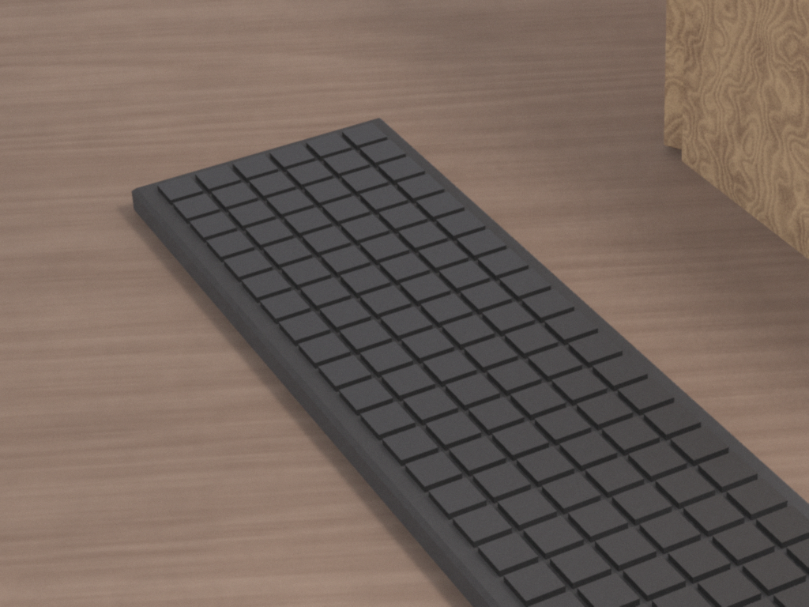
Input: Quick one: depth of point column 81, row 1?
Output: Point column 81, row 1 has a depth from the camera of 127.7 centimeters.
Input: Compute the norm of the vector from the keyboard at column 478, row 385 to point column 693, row 299.
Output: The 3D distance between the keyboard at column 478, row 385 and point column 693, row 299 comes to 12.6 centimeters.
Input: Give me the direct distance from point column 232, row 531 to point column 62, row 306.
Output: As the crow flies, point column 232, row 531 to point column 62, row 306 is 18.2 centimeters.
Input: What distance is there between point column 81, row 1 and point column 260, row 118?
Output: The 3D distance between point column 81, row 1 and point column 260, row 118 comes to 17.7 centimeters.
